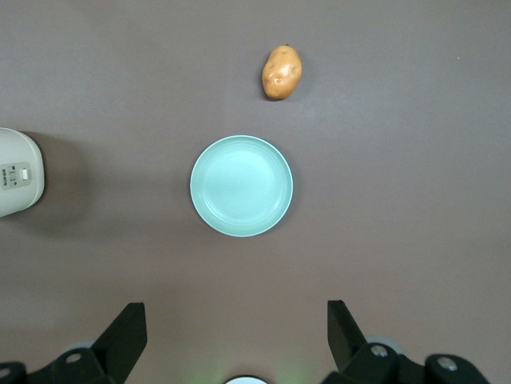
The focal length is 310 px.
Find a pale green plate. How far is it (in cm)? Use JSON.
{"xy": [242, 179], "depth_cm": 60.5}
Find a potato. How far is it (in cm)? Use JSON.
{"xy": [283, 67], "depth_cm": 52.9}
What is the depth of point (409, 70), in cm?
57.6
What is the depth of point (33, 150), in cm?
57.6
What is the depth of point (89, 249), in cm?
64.1
